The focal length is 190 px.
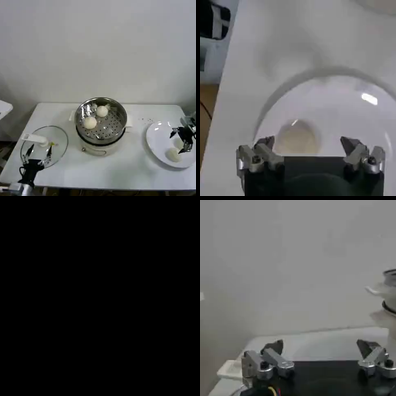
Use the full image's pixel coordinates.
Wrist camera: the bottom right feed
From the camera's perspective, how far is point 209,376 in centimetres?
83.1

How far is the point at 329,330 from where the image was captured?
72.9cm

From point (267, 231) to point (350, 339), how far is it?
0.47 m

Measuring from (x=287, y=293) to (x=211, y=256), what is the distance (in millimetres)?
307

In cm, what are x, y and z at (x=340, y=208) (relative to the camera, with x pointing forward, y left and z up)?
(62.4, -14.3, 29.9)

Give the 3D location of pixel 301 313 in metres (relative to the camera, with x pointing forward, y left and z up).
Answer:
(0.728, -0.016, -0.059)

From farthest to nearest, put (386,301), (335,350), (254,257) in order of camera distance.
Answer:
(254,257) → (335,350) → (386,301)

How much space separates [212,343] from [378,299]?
687mm

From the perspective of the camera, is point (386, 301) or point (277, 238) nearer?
point (386, 301)

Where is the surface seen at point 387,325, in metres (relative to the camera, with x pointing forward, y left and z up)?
(0.349, -0.173, -0.053)

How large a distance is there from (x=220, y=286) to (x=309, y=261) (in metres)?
0.35

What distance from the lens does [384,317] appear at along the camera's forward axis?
0.36 meters

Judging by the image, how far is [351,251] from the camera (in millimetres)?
655

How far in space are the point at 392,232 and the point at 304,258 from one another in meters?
0.32

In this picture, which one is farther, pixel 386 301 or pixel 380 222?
pixel 380 222

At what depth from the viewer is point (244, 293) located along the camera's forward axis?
0.73 m

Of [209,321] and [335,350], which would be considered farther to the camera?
[209,321]

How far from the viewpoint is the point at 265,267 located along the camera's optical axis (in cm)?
69.7

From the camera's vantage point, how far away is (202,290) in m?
0.74

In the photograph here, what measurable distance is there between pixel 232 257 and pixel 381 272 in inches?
21.41

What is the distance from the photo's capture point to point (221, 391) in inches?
16.92

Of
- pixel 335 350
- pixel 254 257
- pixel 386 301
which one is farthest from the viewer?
pixel 254 257

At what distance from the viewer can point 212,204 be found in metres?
0.66
